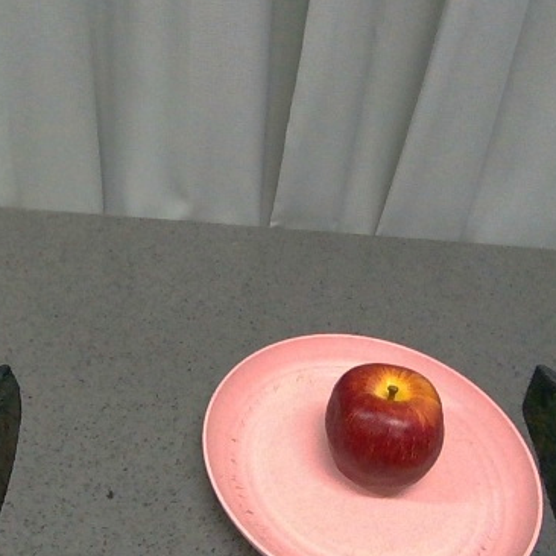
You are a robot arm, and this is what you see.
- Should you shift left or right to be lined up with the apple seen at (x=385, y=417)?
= right
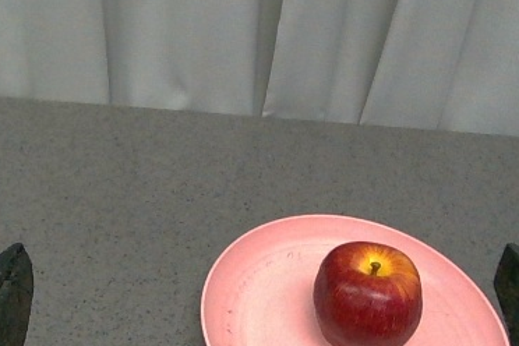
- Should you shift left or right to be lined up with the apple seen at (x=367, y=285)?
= right
